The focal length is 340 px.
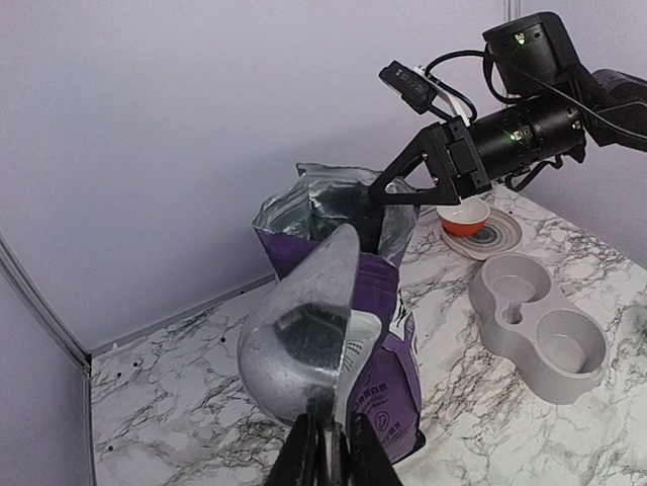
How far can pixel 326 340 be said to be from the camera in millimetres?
98

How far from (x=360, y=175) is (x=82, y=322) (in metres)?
0.63

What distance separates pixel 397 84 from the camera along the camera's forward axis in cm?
28.2

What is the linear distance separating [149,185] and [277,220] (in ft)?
1.15

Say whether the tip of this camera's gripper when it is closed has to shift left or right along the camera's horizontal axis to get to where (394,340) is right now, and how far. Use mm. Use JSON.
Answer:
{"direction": "right", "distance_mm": 55}

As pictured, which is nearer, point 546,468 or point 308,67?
point 546,468

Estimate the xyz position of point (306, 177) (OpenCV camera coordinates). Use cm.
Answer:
(-2.2, -6.8, 31.8)

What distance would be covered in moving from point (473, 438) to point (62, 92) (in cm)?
77.7

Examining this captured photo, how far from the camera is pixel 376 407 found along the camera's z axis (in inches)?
12.10

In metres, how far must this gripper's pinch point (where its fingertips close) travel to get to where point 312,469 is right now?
0.02

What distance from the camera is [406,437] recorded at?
1.117ft

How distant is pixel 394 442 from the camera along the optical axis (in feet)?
1.07

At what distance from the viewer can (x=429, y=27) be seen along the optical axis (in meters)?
0.60

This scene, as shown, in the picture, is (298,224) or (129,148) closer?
(298,224)

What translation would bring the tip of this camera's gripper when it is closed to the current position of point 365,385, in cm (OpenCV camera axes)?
(3.1, 6.7, 19.3)

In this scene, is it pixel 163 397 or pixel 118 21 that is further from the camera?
pixel 163 397

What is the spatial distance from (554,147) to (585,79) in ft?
0.22

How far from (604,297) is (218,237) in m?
0.76

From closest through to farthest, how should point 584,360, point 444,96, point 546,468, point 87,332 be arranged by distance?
1. point 444,96
2. point 546,468
3. point 584,360
4. point 87,332

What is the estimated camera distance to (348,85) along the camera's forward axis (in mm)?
595

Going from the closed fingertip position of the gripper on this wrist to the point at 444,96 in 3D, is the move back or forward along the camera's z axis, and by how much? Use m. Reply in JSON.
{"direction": "forward", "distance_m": 0.177}

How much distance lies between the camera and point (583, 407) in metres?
0.37

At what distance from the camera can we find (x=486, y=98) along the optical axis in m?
0.77

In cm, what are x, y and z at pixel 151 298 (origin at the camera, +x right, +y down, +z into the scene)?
(-36.0, 9.7, 61.9)

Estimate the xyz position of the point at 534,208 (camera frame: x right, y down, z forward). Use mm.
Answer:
(527, -108, 769)

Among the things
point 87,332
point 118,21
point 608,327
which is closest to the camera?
point 118,21

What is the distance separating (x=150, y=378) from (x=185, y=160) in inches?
15.22
